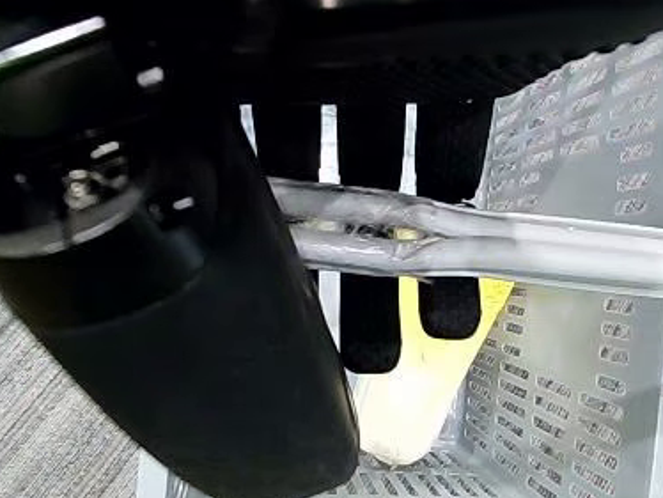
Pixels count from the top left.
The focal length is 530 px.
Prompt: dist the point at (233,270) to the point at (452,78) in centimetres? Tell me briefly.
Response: Approximately 3.8cm.

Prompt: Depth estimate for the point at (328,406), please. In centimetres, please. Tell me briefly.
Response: 8.7cm or so.

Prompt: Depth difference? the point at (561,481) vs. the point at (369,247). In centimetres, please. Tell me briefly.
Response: About 20.0cm further away.

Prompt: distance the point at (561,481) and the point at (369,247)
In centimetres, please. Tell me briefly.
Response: 27.2cm or so.

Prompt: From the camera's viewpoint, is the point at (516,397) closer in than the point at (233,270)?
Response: No.

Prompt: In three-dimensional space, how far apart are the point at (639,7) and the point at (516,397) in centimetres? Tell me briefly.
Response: Straight line: 34.2cm.

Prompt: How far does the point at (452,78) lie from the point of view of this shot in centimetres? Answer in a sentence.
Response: The camera is 7.1cm from the point at (452,78).

